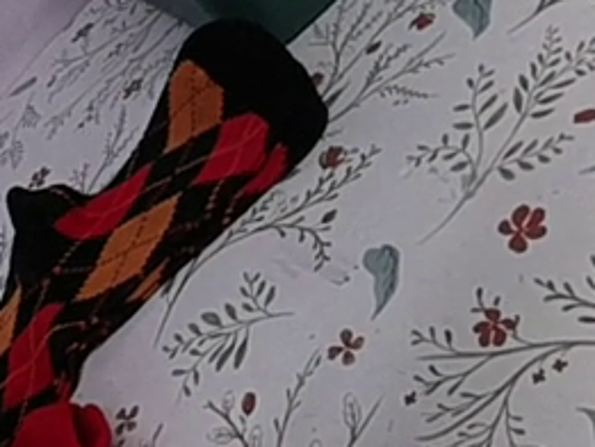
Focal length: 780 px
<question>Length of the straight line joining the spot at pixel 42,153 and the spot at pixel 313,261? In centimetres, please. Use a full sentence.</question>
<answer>The spot at pixel 42,153 and the spot at pixel 313,261 sit about 23.6 cm from each other.</answer>
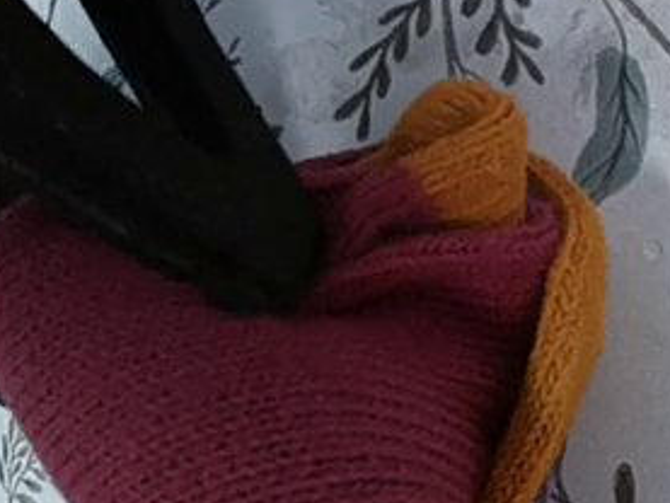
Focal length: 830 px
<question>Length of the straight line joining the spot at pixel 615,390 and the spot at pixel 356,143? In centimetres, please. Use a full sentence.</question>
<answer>The spot at pixel 615,390 and the spot at pixel 356,143 sit about 5.5 cm from each other.</answer>
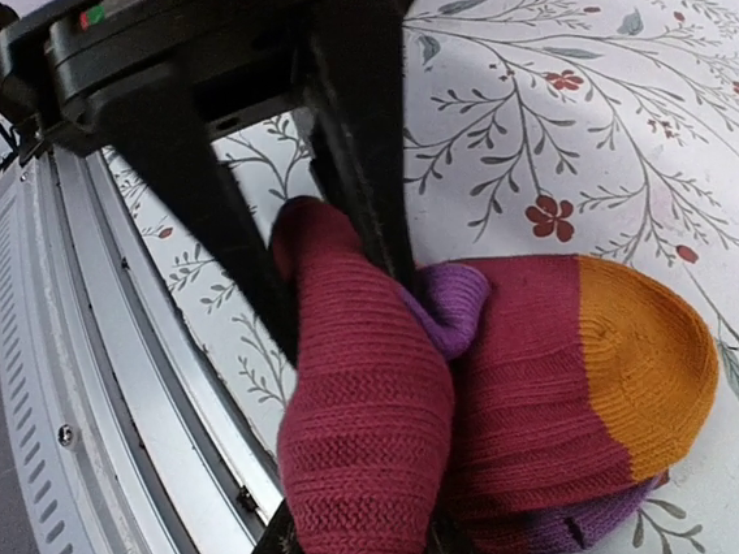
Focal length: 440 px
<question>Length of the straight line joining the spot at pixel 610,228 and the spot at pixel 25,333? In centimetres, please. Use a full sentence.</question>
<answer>The spot at pixel 610,228 and the spot at pixel 25,333 sit about 29.1 cm from each other.</answer>
